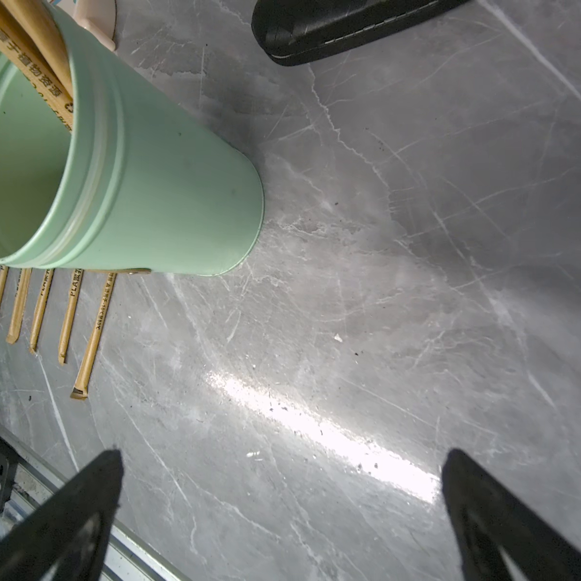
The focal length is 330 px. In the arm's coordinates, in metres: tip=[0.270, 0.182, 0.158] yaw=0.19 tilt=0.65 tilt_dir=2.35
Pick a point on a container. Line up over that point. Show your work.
Container: at (133, 192)
Where the gripper would land: (356, 374)
Error right in the picture ≈ -0.073 m
Error up in the picture ≈ 0.089 m
Picture right, in the arm's axes = (cos(yaw), sin(yaw)) = (cos(0.19), sin(0.19)) = (0.982, 0.189)
Picture up, in the arm's axes = (-sin(yaw), cos(yaw)) = (-0.189, 0.982)
Move = error right × picture right + error up × picture up = -0.073 × (0.982, 0.189) + 0.089 × (-0.189, 0.982) = (-0.089, 0.074) m
Target = tip + move = (0.270, 0.182) + (-0.089, 0.074) = (0.181, 0.256) m
Distance to move = √((-0.089)² + 0.074²) = 0.116 m
Already lined up (within 0.02 m)? 0.116 ≥ 0.02, so no
